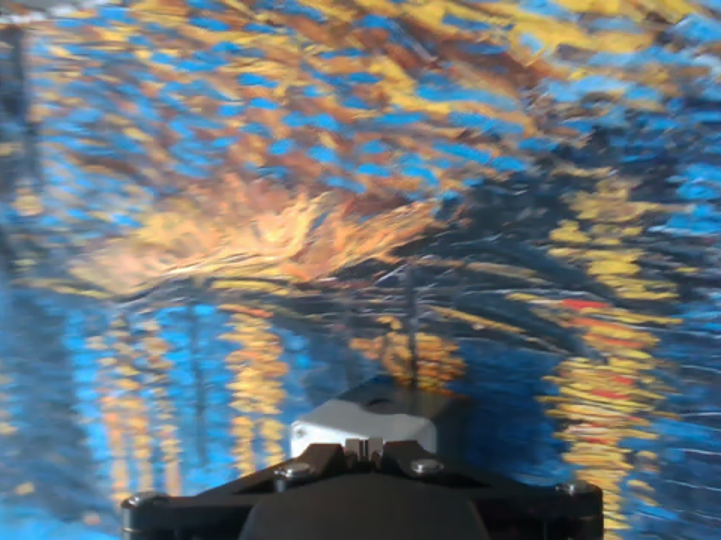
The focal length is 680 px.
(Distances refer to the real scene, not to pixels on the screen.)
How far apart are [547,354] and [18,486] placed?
0.591m

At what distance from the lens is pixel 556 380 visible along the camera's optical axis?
39.3 centimetres

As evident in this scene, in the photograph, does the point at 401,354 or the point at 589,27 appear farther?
the point at 401,354

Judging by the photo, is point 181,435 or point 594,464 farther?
point 181,435

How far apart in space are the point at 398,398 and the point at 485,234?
116 millimetres

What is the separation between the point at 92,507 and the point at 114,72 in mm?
403

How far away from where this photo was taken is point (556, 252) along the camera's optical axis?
380 millimetres

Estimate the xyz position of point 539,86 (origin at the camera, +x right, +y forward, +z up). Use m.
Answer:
(0.098, 0.369, 0.101)

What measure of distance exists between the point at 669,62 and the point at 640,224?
82mm

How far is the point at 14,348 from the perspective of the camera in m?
0.678

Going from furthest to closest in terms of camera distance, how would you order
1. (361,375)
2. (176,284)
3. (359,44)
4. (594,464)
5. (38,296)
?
(38,296) → (176,284) → (361,375) → (359,44) → (594,464)

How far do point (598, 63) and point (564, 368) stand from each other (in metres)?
0.169

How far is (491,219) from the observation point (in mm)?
397

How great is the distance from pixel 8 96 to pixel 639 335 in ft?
1.844

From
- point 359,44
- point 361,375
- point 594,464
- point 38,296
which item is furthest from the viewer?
point 38,296

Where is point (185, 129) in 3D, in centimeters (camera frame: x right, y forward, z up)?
(-13.1, 51.2, 10.5)

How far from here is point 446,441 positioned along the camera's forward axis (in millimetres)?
405

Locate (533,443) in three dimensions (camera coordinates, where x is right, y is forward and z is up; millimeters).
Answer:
(104, 407, -104)

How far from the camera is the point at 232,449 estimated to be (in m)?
0.543

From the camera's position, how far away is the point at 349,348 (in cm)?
46.7

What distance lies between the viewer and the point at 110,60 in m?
0.541

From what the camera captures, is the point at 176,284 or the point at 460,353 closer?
the point at 460,353

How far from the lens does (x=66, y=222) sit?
0.603 meters
